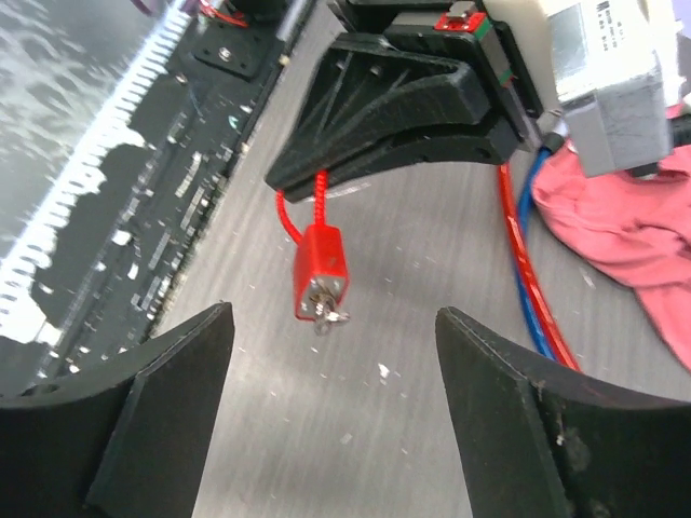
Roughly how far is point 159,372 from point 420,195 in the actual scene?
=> 14.9 inches
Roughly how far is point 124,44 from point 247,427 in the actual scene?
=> 15.6 inches
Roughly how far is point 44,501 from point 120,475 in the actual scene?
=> 0.6 inches
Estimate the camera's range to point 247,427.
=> 13.3 inches
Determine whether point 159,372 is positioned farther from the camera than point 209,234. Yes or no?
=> no
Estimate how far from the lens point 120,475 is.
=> 2.9 inches
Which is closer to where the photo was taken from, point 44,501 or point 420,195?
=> point 44,501
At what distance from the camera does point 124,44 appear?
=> 16.9 inches
